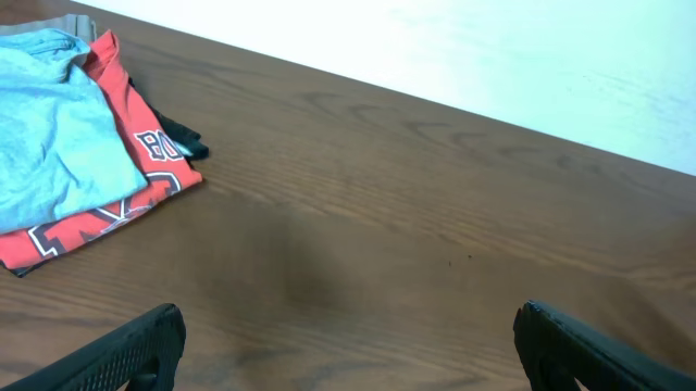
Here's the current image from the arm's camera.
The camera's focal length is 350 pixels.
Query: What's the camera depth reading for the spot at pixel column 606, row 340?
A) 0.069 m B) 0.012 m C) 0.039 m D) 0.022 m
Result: A)
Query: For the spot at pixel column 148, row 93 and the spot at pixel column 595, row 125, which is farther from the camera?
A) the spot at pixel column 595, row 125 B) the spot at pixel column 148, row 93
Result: A)
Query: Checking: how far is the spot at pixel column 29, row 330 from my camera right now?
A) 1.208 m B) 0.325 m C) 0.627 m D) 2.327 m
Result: B)
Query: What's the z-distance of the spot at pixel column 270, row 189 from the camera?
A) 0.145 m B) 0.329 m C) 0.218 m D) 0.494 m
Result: D)
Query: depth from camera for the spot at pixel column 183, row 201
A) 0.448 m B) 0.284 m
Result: A)
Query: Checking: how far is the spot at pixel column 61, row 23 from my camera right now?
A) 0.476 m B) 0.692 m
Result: A)
